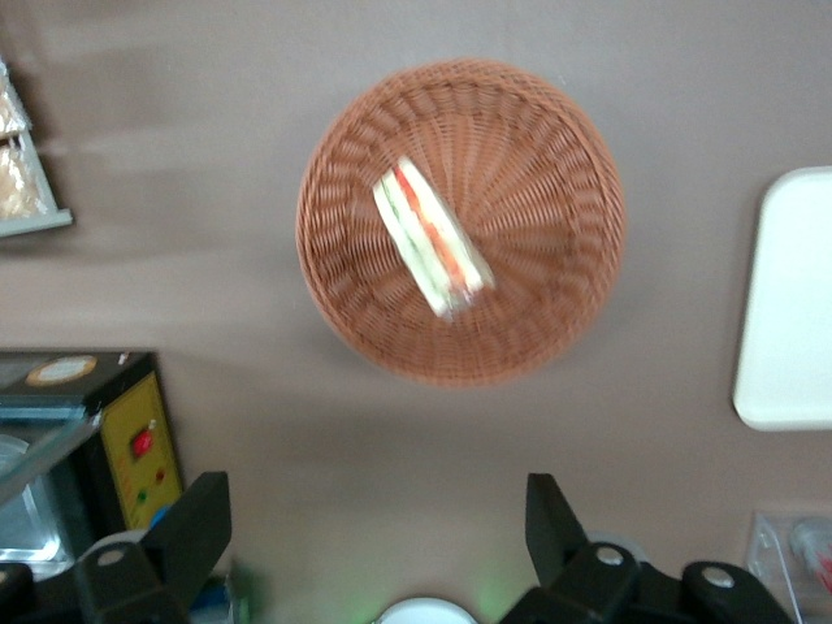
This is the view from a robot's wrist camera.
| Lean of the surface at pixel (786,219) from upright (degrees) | 90° |
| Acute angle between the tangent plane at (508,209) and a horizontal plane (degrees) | 1° |
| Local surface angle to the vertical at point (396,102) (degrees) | 30° |
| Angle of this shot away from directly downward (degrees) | 19° |
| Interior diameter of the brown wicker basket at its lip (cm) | 27cm |
